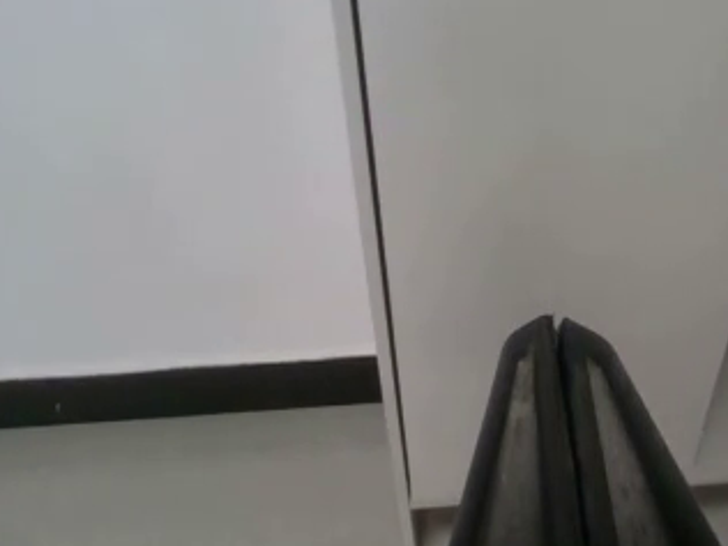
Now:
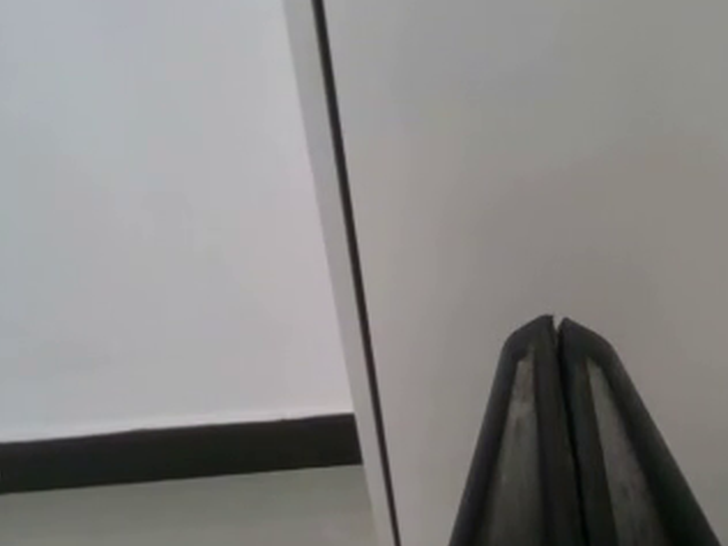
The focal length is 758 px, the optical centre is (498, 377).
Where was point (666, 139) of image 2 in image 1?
[599, 102]
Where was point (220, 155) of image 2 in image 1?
[259, 127]
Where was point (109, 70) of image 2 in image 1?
[173, 56]
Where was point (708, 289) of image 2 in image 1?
[637, 215]
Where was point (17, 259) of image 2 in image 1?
[87, 214]
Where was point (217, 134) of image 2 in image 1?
[258, 110]
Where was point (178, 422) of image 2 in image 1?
[214, 361]
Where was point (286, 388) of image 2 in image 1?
[307, 331]
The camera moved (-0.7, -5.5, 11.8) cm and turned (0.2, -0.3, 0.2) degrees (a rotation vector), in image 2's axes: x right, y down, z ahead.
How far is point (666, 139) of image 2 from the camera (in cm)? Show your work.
In image 1: (599, 102)
Lens distortion: small
With the camera's turn undone = (599, 102) rotated by (-0.2, 0.3, -0.2) degrees = (602, 104)
Parallax in x = 602 − 666 = -64 px
Pixels from centre = 602 − 498 = 104 px
Depth = (focal length × move right − pixels from centre × move ahead) ÷ parallax = (758 × (-0.7) − 104 × 11.8) ÷ (-64) = (-530.6 − 1227.2) ÷ (-64) = -1757.8 ÷ (-64) = 27.5 cm
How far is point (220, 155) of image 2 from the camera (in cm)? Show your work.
In image 1: (259, 127)
Lens distortion: small
With the camera's turn undone = (259, 127) rotated by (-0.2, 0.3, -0.2) degrees = (263, 131)
Parallax in x = 263 − 220 = 43 px
Pixels from centre = 263 − 498 = -235 px
Depth = (focal length × move right − pixels from centre × move ahead) ÷ parallax = (758 × (-0.7) − (-235) × 11.8) ÷ 43 = (-530.6 − (-2773)) ÷ 43 = 2242.4 ÷ 43 = 52.1 cm
